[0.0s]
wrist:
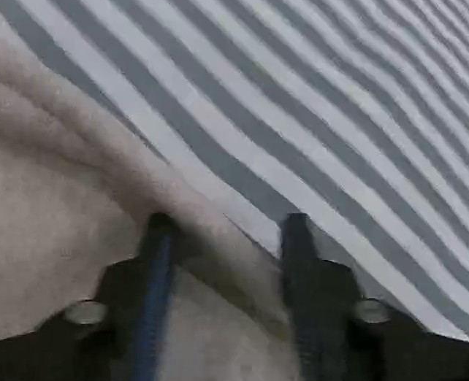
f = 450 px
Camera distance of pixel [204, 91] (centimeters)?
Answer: 17.0 centimetres
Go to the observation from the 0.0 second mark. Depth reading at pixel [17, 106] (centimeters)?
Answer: 12.9 centimetres
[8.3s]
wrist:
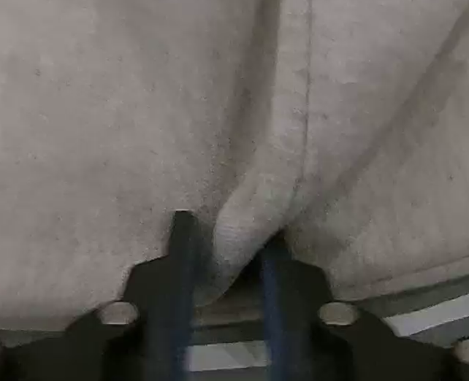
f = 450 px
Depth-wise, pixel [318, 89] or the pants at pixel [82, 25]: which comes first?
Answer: Pixel [318, 89]
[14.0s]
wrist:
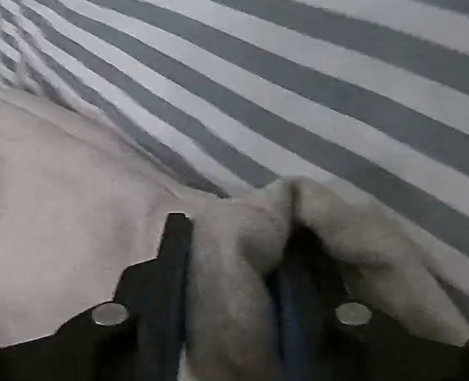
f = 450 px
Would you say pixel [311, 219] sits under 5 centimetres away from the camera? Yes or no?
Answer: No
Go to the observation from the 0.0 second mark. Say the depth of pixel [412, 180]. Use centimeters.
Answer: 19.8 centimetres
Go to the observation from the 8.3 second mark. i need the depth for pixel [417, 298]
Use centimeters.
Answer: 12.2 centimetres
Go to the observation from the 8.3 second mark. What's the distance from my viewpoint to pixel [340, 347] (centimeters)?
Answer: 7.8 centimetres
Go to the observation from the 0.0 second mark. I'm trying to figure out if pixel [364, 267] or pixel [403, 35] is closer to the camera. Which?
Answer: Pixel [364, 267]
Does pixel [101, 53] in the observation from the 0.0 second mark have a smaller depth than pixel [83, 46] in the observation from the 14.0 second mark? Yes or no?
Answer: Yes
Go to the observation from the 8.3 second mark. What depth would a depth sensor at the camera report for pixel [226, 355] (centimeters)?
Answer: 12.8 centimetres
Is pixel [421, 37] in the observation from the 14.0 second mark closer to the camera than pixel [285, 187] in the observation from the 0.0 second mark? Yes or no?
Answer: Yes
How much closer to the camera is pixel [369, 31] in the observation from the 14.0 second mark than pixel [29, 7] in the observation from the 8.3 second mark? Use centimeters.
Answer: 3.2 centimetres
